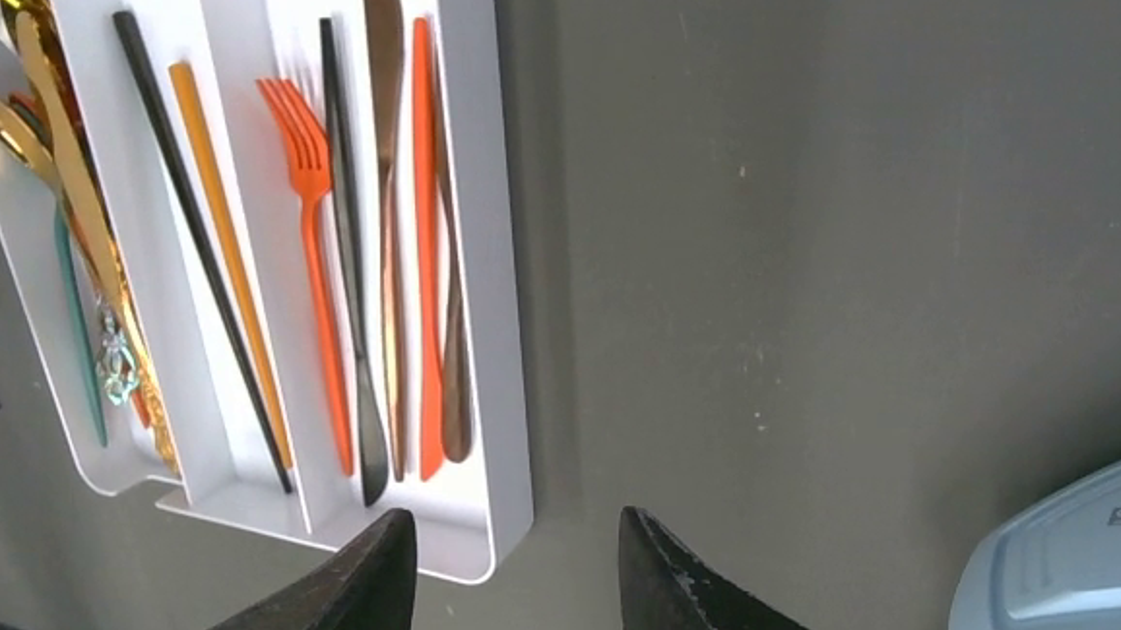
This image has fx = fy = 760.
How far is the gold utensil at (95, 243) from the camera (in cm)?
35.6
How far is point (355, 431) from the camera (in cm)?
35.8
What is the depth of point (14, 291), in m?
0.442
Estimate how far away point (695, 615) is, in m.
0.091
